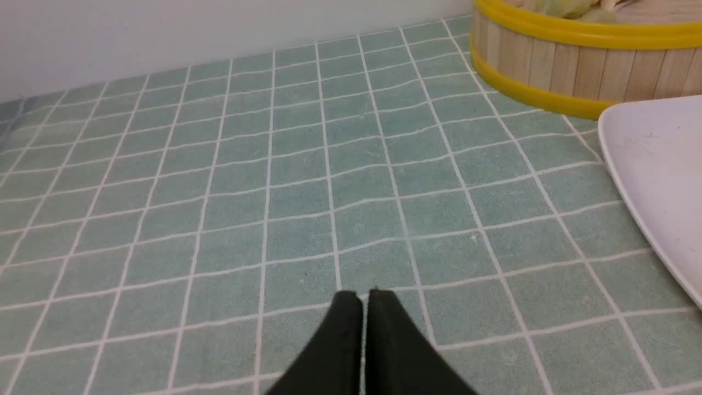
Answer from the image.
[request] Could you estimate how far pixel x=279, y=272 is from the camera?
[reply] About 31.1 cm.
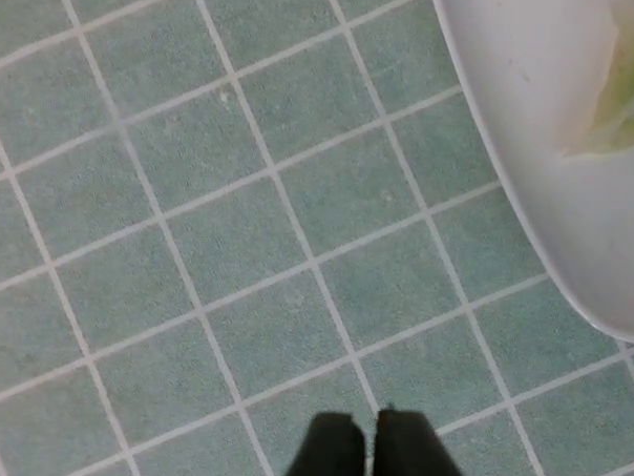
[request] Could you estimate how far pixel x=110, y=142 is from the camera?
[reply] About 37.0 cm.
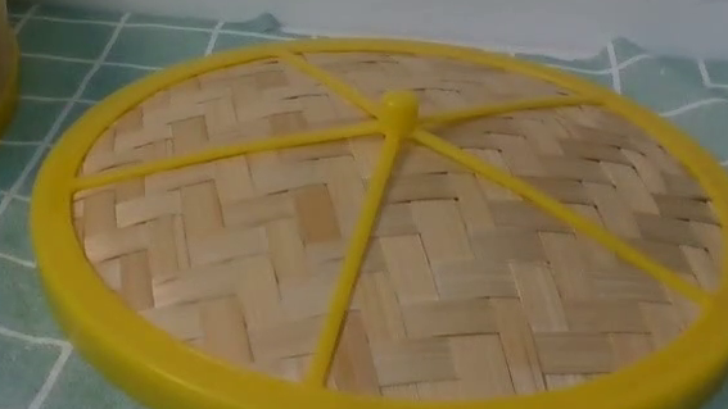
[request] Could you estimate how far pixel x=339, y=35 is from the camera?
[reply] About 58.1 cm.
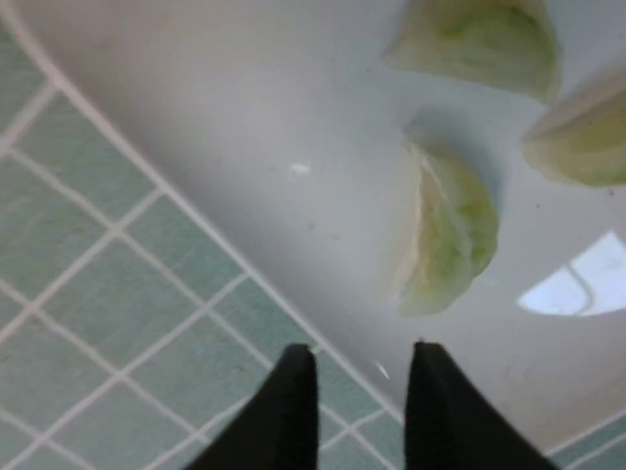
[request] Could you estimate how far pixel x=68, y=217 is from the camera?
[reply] About 17.7 cm.
